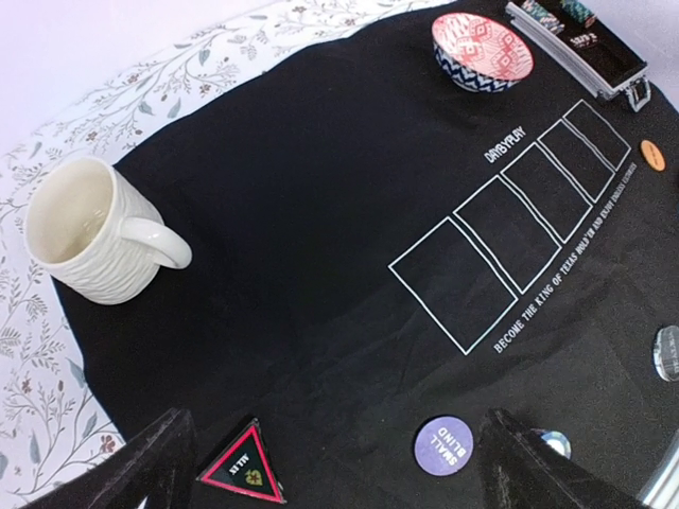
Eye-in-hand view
According to the wrist camera, the cream mug at (98,235) sits relative to the claw's center line at 1.0cm up.
The planar move that aligns the end effector with the red-edged black triangle at (241,471) is 6.8cm left and 15.0cm down.
Ignoring sideways offset, the cream mug at (98,235) is ahead of the fingertips along the gripper's pointing direction by 12.0cm.
The sideways and vertical offset from the gripper's axis to the purple disc at (444,444) is 8.0cm right and 14.7cm down.
The lateral correction needed for the cream mug at (98,235) is to the left.
